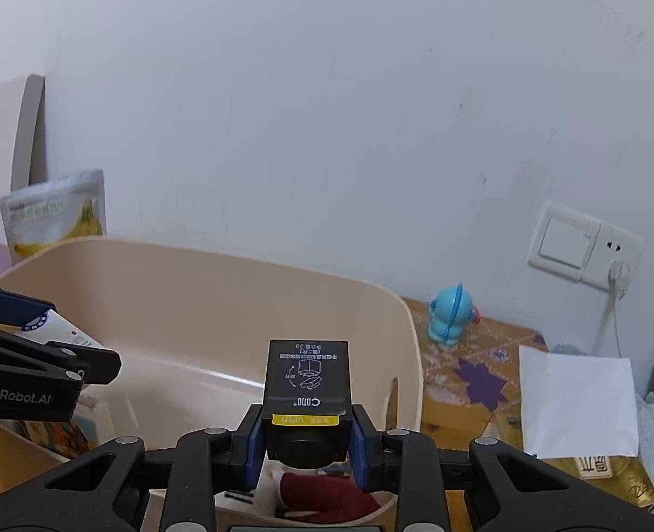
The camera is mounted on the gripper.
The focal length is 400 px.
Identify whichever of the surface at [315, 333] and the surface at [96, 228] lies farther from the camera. the surface at [96, 228]
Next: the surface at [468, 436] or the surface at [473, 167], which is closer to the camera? the surface at [468, 436]
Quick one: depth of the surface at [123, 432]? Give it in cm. around 26.8cm
